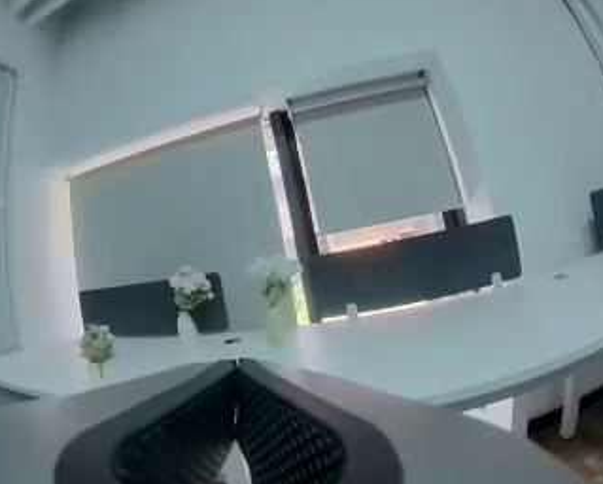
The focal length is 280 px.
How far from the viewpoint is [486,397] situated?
43.5cm

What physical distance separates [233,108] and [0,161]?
1285mm

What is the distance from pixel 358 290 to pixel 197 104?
41.39 inches

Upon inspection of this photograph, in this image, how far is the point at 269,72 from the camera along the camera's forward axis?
3.737ft

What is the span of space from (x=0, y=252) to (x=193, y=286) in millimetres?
1077

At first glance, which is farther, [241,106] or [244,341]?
[241,106]

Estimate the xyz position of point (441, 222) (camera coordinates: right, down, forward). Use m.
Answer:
(0.685, -0.090, 1.361)

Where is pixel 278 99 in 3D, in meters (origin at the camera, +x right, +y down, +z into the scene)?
(-0.091, -0.673, 1.248)

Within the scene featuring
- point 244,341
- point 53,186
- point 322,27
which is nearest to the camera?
point 244,341

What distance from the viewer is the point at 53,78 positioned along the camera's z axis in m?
1.24

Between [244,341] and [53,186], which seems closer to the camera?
[244,341]

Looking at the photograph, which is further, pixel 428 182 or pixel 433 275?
pixel 428 182

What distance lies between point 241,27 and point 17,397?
1.75 meters

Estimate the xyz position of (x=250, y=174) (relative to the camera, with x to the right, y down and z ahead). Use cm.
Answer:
(-23.0, -30.9, 126.8)

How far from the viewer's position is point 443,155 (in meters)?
1.25

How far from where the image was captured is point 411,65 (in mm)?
1169

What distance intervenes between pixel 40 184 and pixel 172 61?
1.03 m

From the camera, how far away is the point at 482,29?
1068mm

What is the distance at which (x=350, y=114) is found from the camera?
4.210ft

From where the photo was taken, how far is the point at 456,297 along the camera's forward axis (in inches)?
39.39

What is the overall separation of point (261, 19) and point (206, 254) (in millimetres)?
1182

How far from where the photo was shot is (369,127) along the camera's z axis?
127.6 centimetres

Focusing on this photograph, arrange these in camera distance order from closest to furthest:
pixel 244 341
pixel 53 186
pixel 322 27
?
pixel 244 341 < pixel 322 27 < pixel 53 186
